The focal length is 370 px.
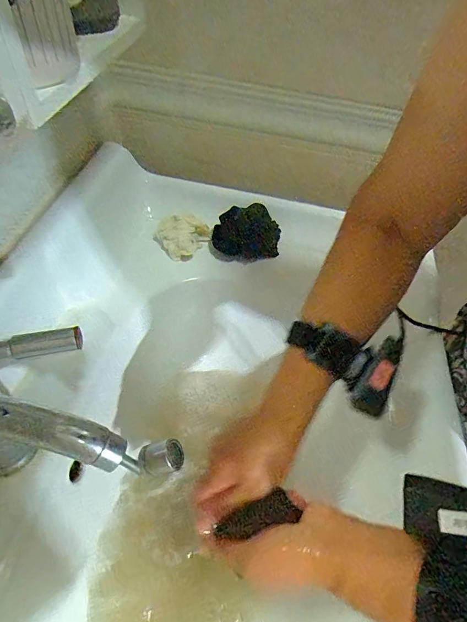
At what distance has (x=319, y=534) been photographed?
0.279 m

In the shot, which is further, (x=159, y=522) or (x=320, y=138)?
(x=320, y=138)

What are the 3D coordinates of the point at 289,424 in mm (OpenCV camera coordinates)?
(48, 97, 316)

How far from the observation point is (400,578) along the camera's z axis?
226 mm

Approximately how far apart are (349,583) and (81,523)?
26.6 centimetres

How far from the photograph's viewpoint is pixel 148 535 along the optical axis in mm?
402

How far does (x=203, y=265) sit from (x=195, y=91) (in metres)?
0.241

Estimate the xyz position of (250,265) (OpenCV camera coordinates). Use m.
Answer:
(0.025, -0.067, 0.535)

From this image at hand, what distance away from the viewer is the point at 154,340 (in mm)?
483

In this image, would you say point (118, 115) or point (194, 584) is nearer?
point (194, 584)

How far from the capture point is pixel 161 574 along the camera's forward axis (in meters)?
0.387

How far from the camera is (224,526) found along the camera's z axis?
298 mm

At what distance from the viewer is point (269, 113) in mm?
517

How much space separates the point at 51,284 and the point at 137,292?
10.1cm

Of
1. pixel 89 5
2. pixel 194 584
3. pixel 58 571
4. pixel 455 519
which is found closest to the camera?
pixel 455 519

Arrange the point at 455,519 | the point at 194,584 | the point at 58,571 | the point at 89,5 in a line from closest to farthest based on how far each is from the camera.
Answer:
the point at 455,519 < the point at 89,5 < the point at 58,571 < the point at 194,584

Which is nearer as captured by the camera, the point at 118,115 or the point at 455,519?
the point at 455,519

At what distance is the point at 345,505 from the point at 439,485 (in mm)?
195

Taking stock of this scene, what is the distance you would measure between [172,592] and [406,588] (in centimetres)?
26.1

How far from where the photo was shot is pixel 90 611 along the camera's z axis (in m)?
0.357

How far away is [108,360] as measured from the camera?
0.438 metres

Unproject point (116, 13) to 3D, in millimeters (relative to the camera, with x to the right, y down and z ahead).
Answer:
(-108, -274, 341)

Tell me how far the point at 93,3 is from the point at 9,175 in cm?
17.1
